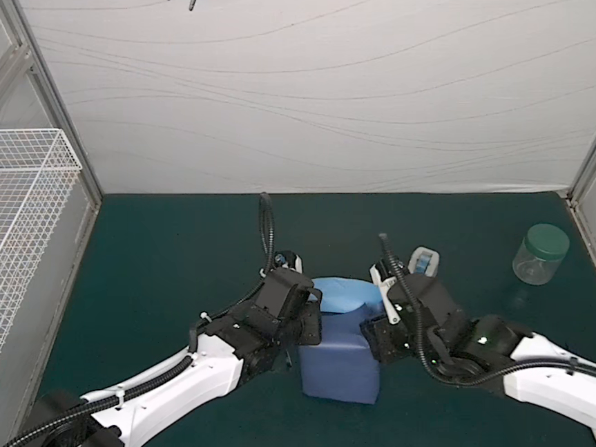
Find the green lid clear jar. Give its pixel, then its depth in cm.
(539, 260), 102.7 cm
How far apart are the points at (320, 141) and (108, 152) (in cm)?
49.2
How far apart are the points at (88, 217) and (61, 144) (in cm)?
51.4
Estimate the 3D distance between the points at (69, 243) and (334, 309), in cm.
68.5
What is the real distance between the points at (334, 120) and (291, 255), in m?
0.442
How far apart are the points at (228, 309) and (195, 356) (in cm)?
13.9
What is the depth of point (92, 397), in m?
0.469
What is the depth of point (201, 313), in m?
0.664
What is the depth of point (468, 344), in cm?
59.3
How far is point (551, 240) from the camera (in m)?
1.020
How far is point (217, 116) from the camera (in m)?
1.101
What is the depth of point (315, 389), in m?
0.908
